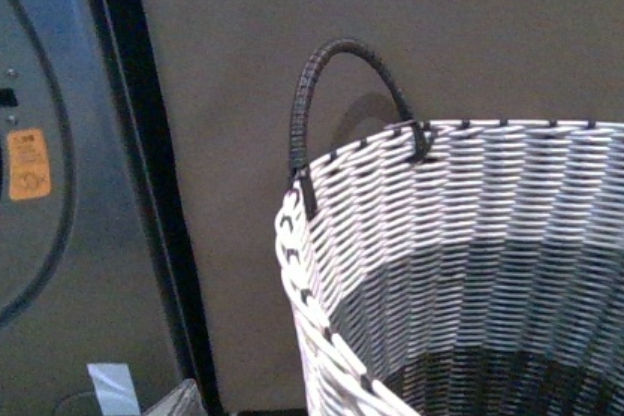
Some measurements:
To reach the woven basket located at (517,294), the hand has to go right.
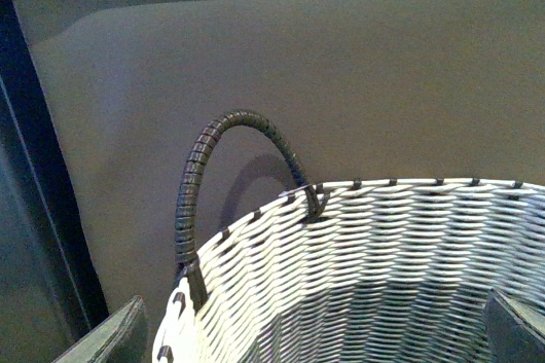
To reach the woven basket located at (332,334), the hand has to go right.
